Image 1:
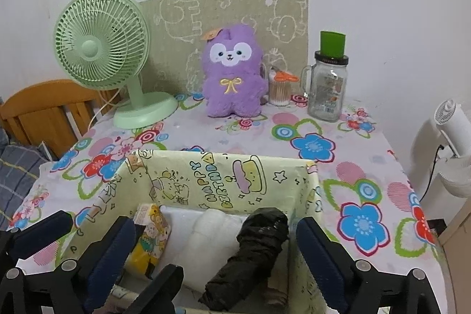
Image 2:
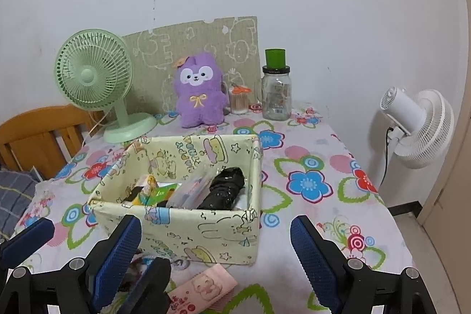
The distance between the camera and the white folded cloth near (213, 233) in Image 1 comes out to 22.1cm.
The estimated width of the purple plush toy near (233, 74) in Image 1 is 12.7cm.
